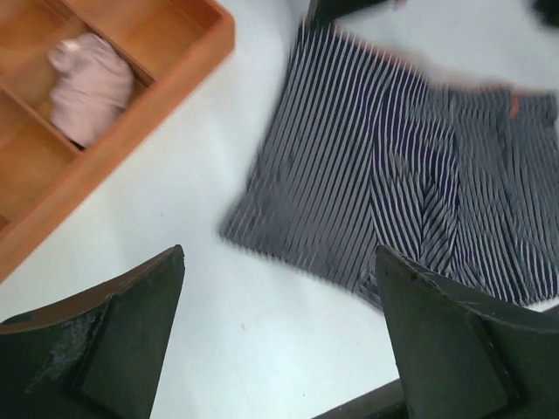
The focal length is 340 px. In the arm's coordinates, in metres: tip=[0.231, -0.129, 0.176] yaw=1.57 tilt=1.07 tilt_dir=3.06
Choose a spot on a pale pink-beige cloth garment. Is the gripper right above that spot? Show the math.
Pale pink-beige cloth garment: pixel (90, 95)
Where the gripper would land: (256, 264)
Offset right in the image ≈ -0.139 m
Offset up in the image ≈ 0.136 m
Image right, in the arm's axes = (cos(yaw), sin(yaw)) = (cos(1.57), sin(1.57)) = (0.001, 1.000)
Image up, in the arm's axes = (-sin(yaw), cos(yaw)) = (-1.000, 0.001)
Move = offset right × image right + offset up × image up = -0.139 × (0.001, 1.000) + 0.136 × (-1.000, 0.001) = (-0.136, -0.139) m
Goal = tip + move = (0.231, -0.129) + (-0.136, -0.139) = (0.095, -0.268) m
Distance to move = √((-0.136)² + (-0.139)²) = 0.194 m
Lined up (within 0.02 m)? 0.194 ≥ 0.02, so no
